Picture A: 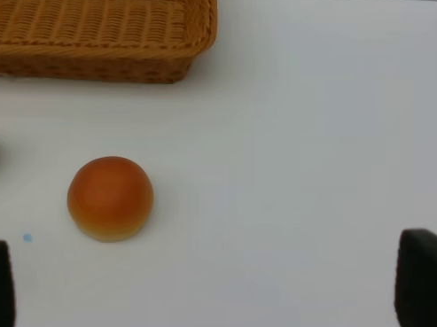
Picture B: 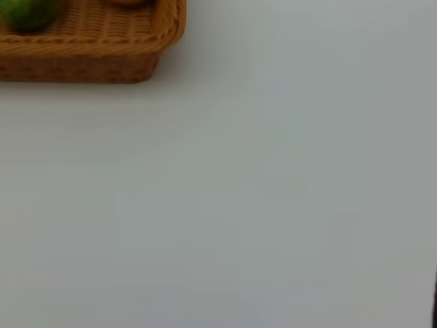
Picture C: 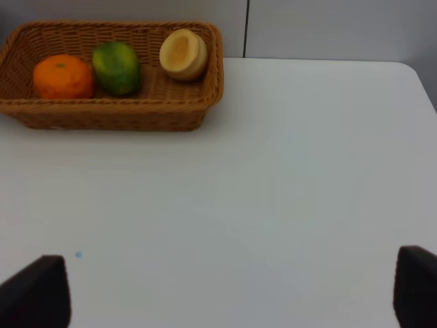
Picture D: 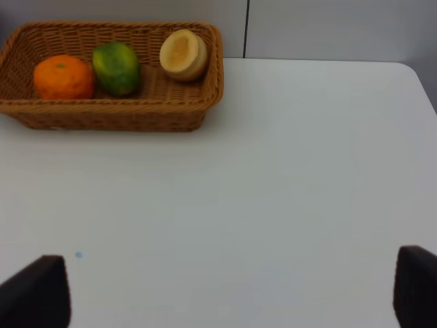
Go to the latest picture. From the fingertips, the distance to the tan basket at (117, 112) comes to 384mm.
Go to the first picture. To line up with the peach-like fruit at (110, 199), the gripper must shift left.
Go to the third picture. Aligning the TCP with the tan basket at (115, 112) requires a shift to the left.
